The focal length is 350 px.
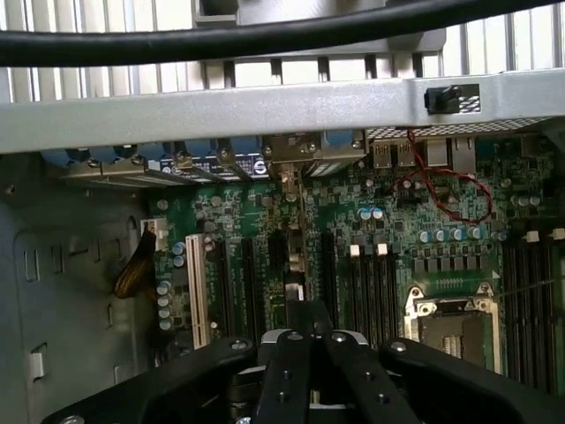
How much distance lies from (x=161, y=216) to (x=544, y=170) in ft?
1.001

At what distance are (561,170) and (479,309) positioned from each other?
12.6cm

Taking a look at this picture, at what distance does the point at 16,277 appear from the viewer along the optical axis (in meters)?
0.142

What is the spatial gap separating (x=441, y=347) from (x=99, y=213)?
10.56 inches

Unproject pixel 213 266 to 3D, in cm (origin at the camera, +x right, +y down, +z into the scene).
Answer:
(-5.4, 3.9, 27.1)

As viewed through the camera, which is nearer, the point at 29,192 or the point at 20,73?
the point at 29,192

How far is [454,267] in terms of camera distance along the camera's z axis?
0.892 feet

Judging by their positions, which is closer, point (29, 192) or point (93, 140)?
point (93, 140)

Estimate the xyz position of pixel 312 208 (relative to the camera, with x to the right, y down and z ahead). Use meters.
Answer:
(0.024, -0.006, 0.272)

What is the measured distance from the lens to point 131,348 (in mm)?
243

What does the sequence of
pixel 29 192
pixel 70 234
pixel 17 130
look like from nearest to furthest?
pixel 17 130, pixel 29 192, pixel 70 234

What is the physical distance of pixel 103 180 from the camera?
0.177m

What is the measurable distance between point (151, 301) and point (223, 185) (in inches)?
4.23

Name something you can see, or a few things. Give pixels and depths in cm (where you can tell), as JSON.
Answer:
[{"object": "cable", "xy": [266, 40]}, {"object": "socket", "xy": [450, 331], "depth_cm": 27.3}]

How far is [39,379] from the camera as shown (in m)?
0.151

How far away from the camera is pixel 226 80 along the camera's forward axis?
289 mm

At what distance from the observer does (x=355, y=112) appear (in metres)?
0.119

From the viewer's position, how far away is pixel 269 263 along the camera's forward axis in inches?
10.70
